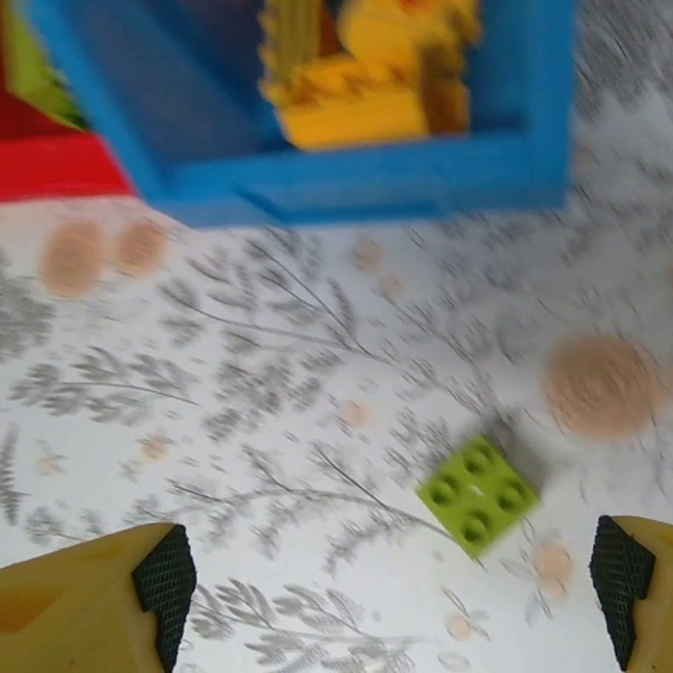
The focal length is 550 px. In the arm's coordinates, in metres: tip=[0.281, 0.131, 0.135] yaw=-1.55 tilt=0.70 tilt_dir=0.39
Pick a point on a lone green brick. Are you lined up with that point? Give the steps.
Lone green brick: at (480, 494)
Where the gripper would land, going straight down: (475, 496)
Gap right in the picture ≈ 0.001 m
Gap up in the picture ≈ 0.001 m
Picture right, in the arm's axes = (cos(yaw), sin(yaw)) = (cos(-1.55), sin(-1.55)) = (0.021, -1.000)
Picture up, in the arm's axes = (-sin(yaw), cos(yaw)) = (1.000, 0.021)
Move = gap right × picture right + gap up × picture up = 0.001 × (0.021, -1.000) + 0.001 × (1.000, 0.021) = (0.001, -0.001) m
Goal = tip + move = (0.281, 0.131) + (0.001, -0.001) = (0.282, 0.130) m
Length of the move = √(0.001² + (-0.001)²) = 0.001 m
Lined up (within 0.02 m)? 0.001 < 0.02, so yes
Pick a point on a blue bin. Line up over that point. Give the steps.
Blue bin: at (354, 182)
Where the gripper would land, going straight down: (475, 496)
Gap right in the picture ≈ -0.030 m
Gap up in the picture ≈ 0.104 m
Picture right, in the arm's axes = (cos(yaw), sin(yaw)) = (cos(-1.55), sin(-1.55)) = (0.021, -1.000)
Picture up, in the arm's axes = (-sin(yaw), cos(yaw)) = (1.000, 0.021)
Move = gap right × picture right + gap up × picture up = -0.030 × (0.021, -1.000) + 0.104 × (1.000, 0.021) = (0.103, 0.032) m
Goal = tip + move = (0.281, 0.131) + (0.103, 0.032) = (0.384, 0.163) m
Length of the move = √(0.103² + 0.032²) = 0.108 m
Lined up before the move (within 0.02 m)? 0.108 ≥ 0.02, so no
